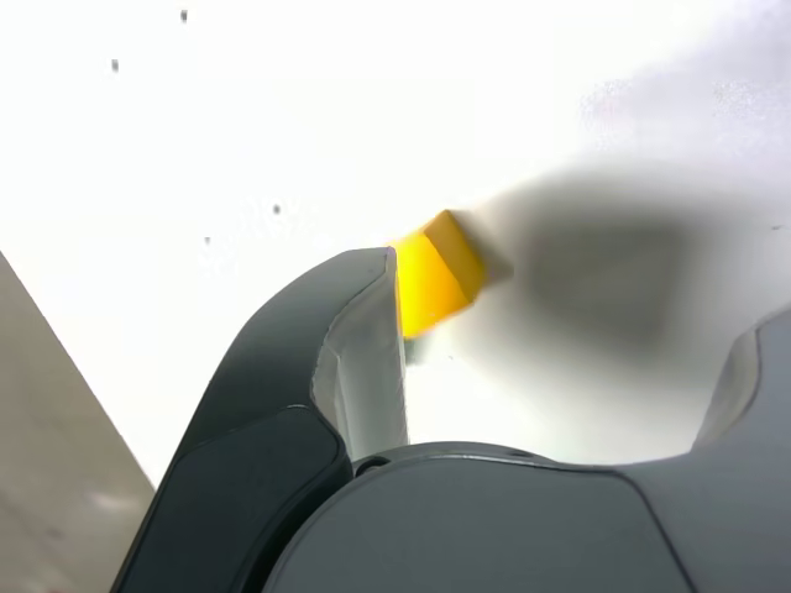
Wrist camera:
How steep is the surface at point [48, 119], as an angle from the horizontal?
approximately 0 degrees
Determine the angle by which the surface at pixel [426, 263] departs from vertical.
approximately 86 degrees
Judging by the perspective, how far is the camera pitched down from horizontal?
approximately 58 degrees
